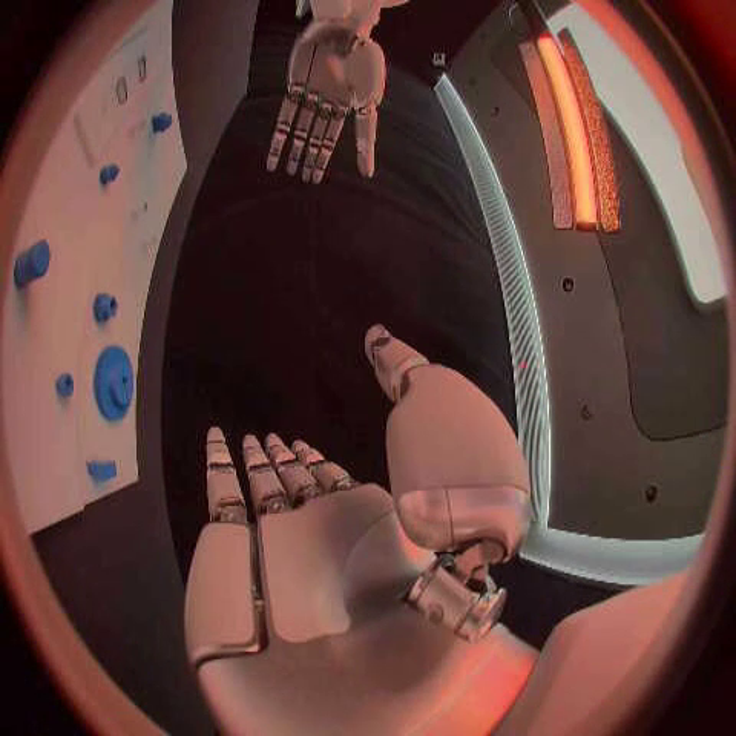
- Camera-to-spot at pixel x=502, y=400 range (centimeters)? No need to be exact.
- approximately 93 cm
